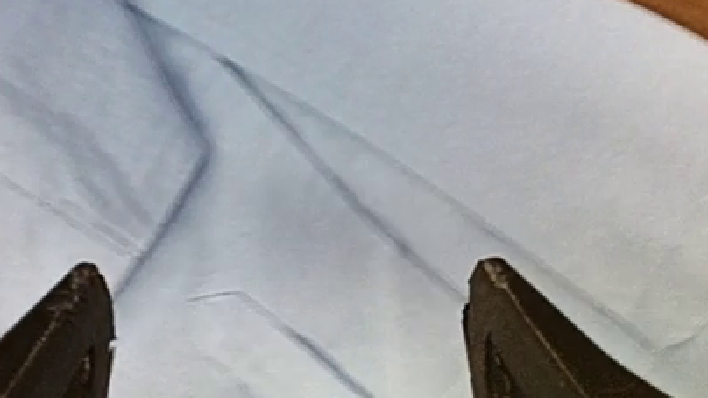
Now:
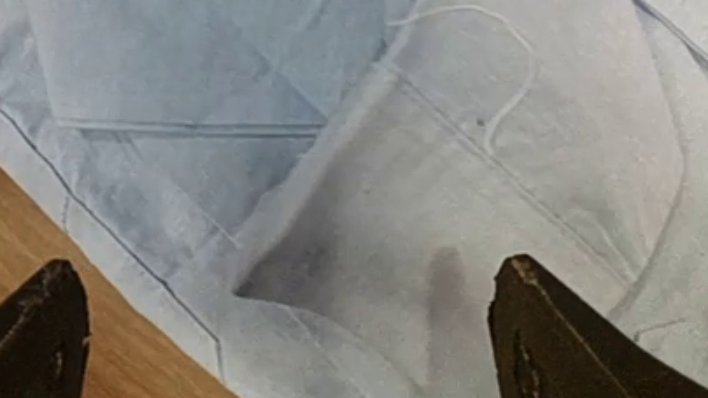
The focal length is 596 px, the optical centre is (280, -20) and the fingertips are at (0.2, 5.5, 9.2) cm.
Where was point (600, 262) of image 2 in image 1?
[101, 237]
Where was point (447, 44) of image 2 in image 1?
out of view
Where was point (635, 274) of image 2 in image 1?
[142, 243]
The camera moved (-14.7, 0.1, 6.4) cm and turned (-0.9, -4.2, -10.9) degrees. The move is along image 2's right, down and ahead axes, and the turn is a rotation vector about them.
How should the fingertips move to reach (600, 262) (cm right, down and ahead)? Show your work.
In image 1: (101, 237)
Lens distortion: too large to triangulate
Depth by eye: about 13.5 cm
Right of the camera: about 8.8 cm
Down from the camera: about 7.8 cm
Offset = (right, down, depth) - fingertips = (8.8, 7.8, 13.5) - (0.2, 5.5, 9.2) = (8.6, 2.3, 4.3) cm
If I closed now, would that point be between the fingertips? no
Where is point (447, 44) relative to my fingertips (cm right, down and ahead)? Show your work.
In image 1: out of view, so can't triangulate
Depth by eye: about 12.2 cm
Right of the camera = (x - centre x) * depth / focal length = (447 - 280) * 12.2 / 596 = 3.4 cm
Down from the camera = (y - centre y) * depth / focal length = (44 - (-20)) * 12.2 / 596 = 1.3 cm
Offset = (right, down, depth) - fingertips = (3.4, 1.3, 12.2) - (0.2, 5.5, 9.2) = (3.2, -4.2, 3.0) cm
If I closed now, would that point be between the fingertips? no
